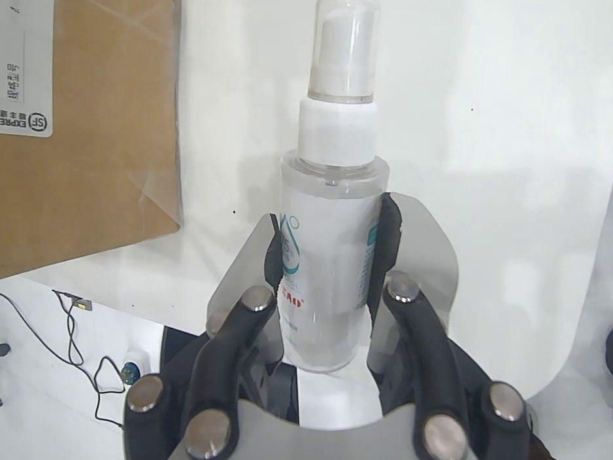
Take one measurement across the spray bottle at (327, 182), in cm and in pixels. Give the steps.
Real size ≈ 3.5 cm
Endpoints: (281, 182), (386, 183)
Size in pixels = √((386 − 281)² + (183 − 182)²) = 105 px
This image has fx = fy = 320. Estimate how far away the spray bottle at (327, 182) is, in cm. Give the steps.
Depth = focal length × real size ÷ size in pixels = 320 × 3.5 ÷ 105 = 10.7 cm
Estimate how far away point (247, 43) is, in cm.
16.4
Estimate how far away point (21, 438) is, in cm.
149.0
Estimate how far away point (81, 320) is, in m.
1.182
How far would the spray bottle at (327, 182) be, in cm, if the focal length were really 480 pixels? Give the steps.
Depth = focal length × real size ÷ size in pixels = 480 × 3.5 ÷ 105 = 16.0 cm
